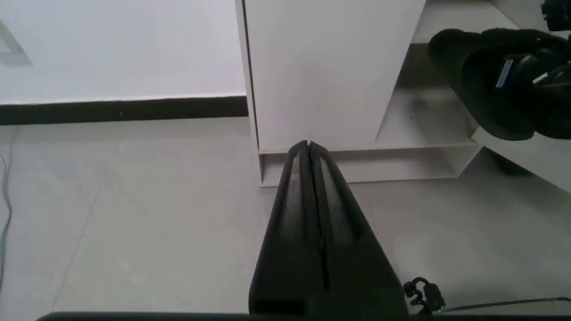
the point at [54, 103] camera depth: 63.2 centimeters
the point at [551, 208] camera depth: 57.2 centimeters
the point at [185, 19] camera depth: 52.5 centimeters
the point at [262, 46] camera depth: 34.1 centimeters
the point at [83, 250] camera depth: 51.0 centimeters
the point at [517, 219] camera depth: 55.7 centimeters
